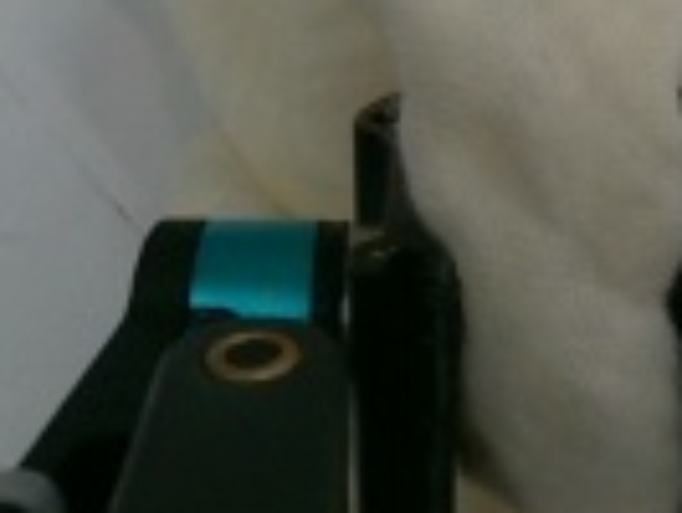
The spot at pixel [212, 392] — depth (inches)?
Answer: about 2.7 in
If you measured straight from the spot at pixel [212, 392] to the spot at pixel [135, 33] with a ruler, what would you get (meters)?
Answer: about 0.111 m
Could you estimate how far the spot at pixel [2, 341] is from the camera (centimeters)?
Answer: about 15.4 cm
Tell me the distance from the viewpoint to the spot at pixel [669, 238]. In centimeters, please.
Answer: about 8.5 cm
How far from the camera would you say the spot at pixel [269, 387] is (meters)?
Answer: about 0.069 m
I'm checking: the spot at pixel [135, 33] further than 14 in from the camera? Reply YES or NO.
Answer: NO
